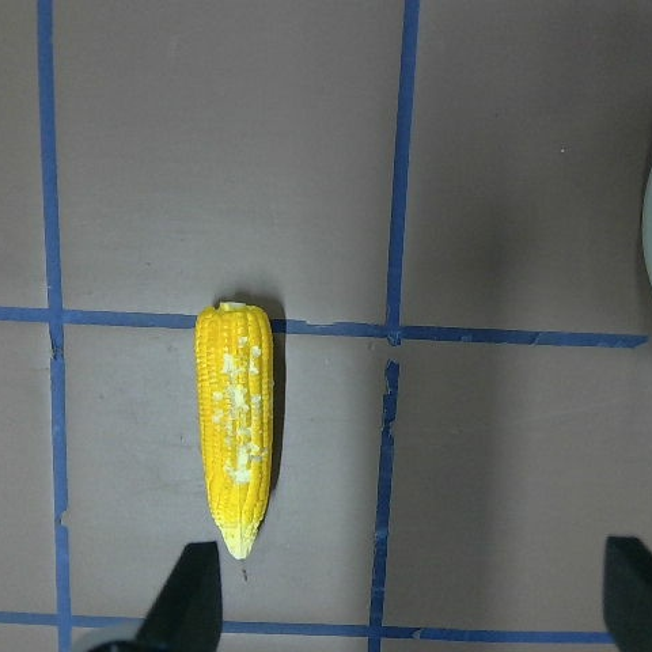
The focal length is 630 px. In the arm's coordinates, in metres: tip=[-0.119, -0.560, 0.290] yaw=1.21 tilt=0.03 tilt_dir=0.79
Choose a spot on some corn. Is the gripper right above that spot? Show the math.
Corn: at (232, 333)
Going straight down, the gripper lands at: (366, 357)
Error right in the image ≈ -0.086 m
Error up in the image ≈ 0.026 m
Image right, in the arm's axes = (cos(yaw), sin(yaw)) = (cos(1.21), sin(1.21)) = (0.353, 0.936)
Image up, in the arm's axes = (-sin(yaw), cos(yaw)) = (-0.936, 0.353)
Move = error right * image right + error up * image up = -0.086 * (0.353, 0.936) + 0.026 * (-0.936, 0.353) = (-0.055, -0.071) m
Target = tip + move = (-0.119, -0.560) + (-0.055, -0.071) = (-0.174, -0.631) m
Distance to move = sqrt((-0.055)^2 + (-0.071)^2) = 0.090 m
Lined up (within 0.02 m)? 0.090 >= 0.02, so no
